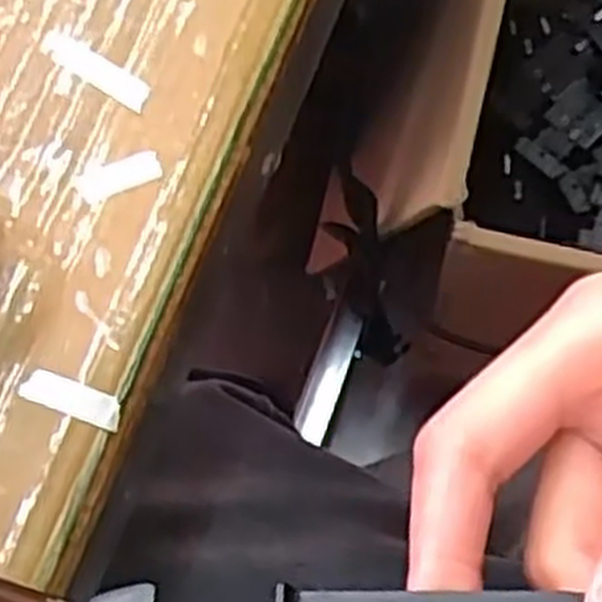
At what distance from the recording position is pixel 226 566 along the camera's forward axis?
0.381 meters

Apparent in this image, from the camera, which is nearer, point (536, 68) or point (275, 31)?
point (275, 31)

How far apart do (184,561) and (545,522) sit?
21.8 centimetres

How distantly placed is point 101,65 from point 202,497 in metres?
0.225

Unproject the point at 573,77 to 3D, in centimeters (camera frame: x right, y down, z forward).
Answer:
(23.6, -19.3, 89.0)

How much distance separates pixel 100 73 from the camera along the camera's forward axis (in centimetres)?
21.2

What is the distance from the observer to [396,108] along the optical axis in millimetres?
808

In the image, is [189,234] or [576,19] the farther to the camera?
[576,19]

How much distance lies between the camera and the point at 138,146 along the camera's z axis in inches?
8.20

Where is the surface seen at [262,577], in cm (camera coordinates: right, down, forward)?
(-1.4, 10.0, 37.8)

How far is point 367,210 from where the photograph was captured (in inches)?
26.77

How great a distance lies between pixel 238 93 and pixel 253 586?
0.218 meters

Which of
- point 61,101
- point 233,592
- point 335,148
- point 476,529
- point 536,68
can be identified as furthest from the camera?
point 536,68

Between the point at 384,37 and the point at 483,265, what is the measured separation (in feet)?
0.757

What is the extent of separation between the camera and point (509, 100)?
906 mm

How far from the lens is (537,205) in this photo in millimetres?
885

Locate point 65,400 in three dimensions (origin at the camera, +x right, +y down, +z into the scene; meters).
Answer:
(-0.044, 0.019, 0.192)

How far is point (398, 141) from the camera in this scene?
82.1 centimetres

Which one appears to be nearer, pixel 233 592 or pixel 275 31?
pixel 275 31

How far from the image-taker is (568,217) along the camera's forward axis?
0.873m

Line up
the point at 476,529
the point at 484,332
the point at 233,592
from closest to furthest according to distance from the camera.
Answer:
the point at 476,529 < the point at 233,592 < the point at 484,332

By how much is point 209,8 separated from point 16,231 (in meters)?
0.063

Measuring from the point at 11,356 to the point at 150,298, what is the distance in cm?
2.8
